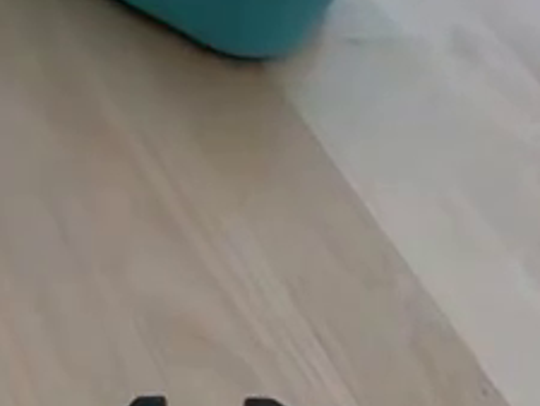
Need depth of the spot at pixel column 46, row 323 from the camera. Answer in a sentence. From the viewpoint of this photo, the spot at pixel column 46, row 323 is 186 millimeters away.
Need to know the nearer one: the spot at pixel column 63, row 114 or the spot at pixel column 334, row 90. Answer in a sentence. Of the spot at pixel column 63, row 114 and the spot at pixel column 334, row 90, nearest the camera position is the spot at pixel column 63, row 114.
What is the distance between the camera and the spot at pixel column 56, row 217? Answer in a sentence. In this image, the depth of the spot at pixel column 56, row 217 is roughly 211 millimeters.
Along the viewing direction, how far away is the spot at pixel column 181, row 392? Answer in a sentence. The spot at pixel column 181, row 392 is at a depth of 188 millimeters.
camera to the spot at pixel column 313, row 351 distance pls
Answer in a sentence. The spot at pixel column 313, row 351 lies at roughly 215 millimeters from the camera.
Would you say the spot at pixel column 267, row 351 sits under 95 millimeters away from the camera? Write 1 for yes and 0 for no. 0
What distance is there between the spot at pixel column 63, row 114 and the spot at pixel column 313, row 351? Answer in a sentence. From the spot at pixel column 63, row 114 to the spot at pixel column 313, row 351 it is 107 millimeters.
